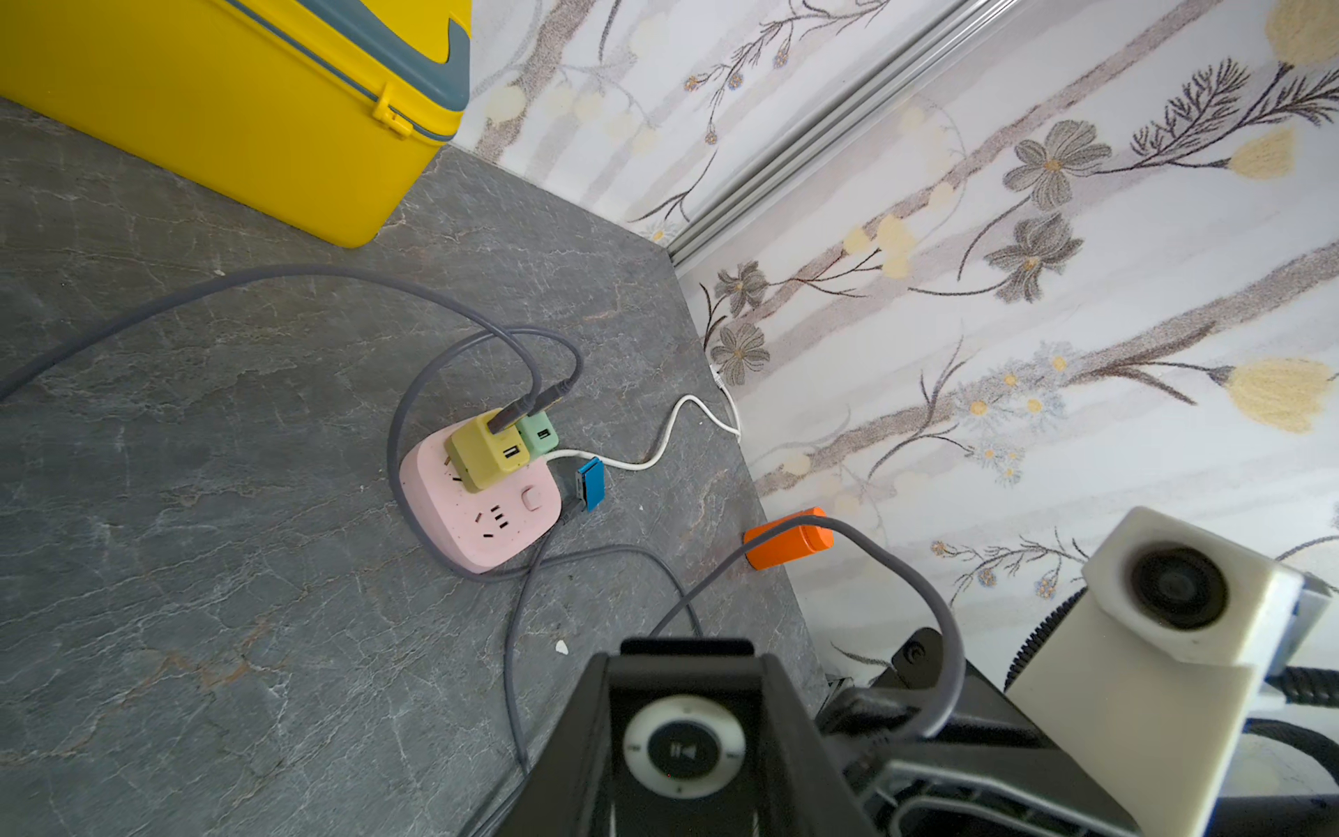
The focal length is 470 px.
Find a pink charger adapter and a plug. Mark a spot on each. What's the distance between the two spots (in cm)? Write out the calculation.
Pink charger adapter: pixel (481, 527), depth ≈ 31.9 cm
Plug: pixel (485, 455), depth ≈ 30.0 cm
Gap across the image ≈ 4.9 cm
Depth gap = 31.9 - 30.0 = 1.9 cm
Total distance = √(gap across the image² + depth gap²) = √(4.9² + 1.9²) = 5.3 cm
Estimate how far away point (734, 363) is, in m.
0.845
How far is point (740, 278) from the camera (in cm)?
83.7
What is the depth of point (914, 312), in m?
0.689
